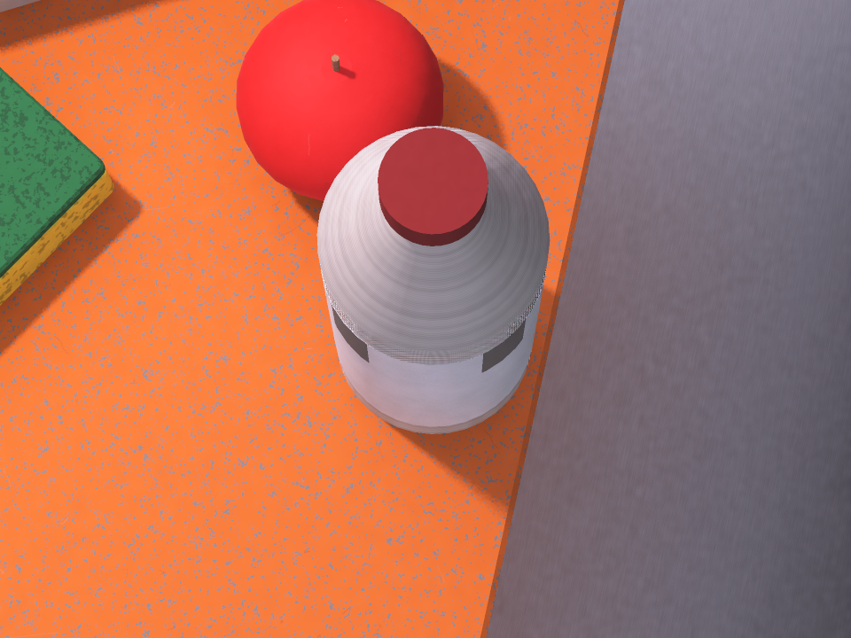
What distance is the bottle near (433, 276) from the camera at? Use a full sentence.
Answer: From the viewpoint of this photo, the bottle near (433, 276) is 680mm away.
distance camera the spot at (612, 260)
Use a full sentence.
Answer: The spot at (612, 260) is at a depth of 1801mm.
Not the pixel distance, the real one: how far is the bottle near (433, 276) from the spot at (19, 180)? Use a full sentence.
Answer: The direct distance between the bottle near (433, 276) and the spot at (19, 180) works out to 210mm.
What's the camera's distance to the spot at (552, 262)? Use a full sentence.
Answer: The range from the camera to the spot at (552, 262) is 854mm.
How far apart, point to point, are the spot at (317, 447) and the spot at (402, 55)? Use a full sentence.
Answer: distance from the spot at (317, 447) to the spot at (402, 55) is roughly 140mm
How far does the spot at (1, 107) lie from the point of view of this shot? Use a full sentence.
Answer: Seen from the camera, the spot at (1, 107) lies at a depth of 836mm.
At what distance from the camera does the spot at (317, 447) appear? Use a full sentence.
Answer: The spot at (317, 447) is at a depth of 840mm.
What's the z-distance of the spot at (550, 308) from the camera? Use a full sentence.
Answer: The z-distance from the camera to the spot at (550, 308) is 850mm.
